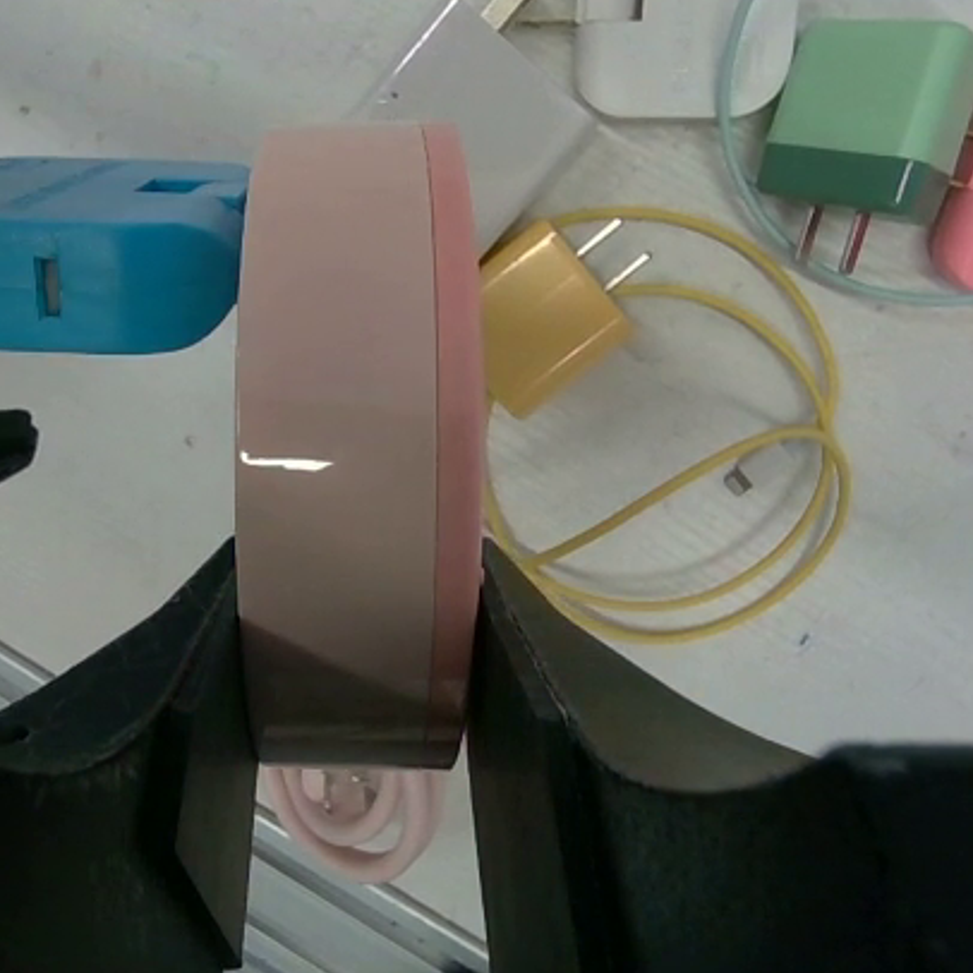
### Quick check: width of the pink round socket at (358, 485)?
I'd estimate 0.027 m.

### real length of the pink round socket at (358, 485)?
It's about 0.082 m long.

